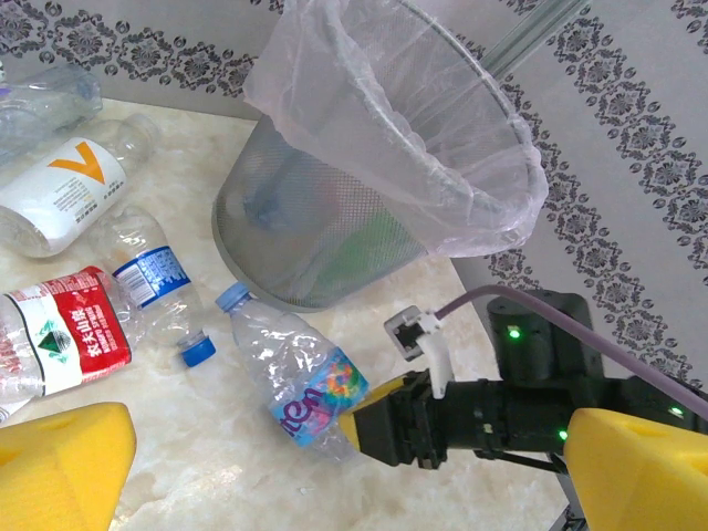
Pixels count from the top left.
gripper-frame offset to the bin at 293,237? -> Measured from the fingertips in the gripper's frame, the bin at 293,237 lies 5.5 centimetres left, 8.6 centimetres down and 32.4 centimetres forward.
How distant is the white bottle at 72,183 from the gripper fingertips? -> I estimate 37.8 centimetres.
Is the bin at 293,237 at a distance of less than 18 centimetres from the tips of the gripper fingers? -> Nope.
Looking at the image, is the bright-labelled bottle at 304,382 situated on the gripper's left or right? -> Should be left.
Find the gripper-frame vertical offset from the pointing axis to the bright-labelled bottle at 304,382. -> It's 19.8 centimetres down.
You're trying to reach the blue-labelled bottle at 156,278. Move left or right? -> Hmm, left.
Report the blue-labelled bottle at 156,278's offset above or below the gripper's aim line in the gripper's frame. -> It's 10.6 centimetres down.
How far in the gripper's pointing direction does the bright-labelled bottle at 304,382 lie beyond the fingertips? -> Close to 24.6 centimetres.
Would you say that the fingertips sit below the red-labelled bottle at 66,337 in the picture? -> Yep.
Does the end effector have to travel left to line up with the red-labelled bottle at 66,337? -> Yep.
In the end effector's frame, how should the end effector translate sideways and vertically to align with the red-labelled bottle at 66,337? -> Move the gripper 21.1 centimetres left and 11.5 centimetres down.
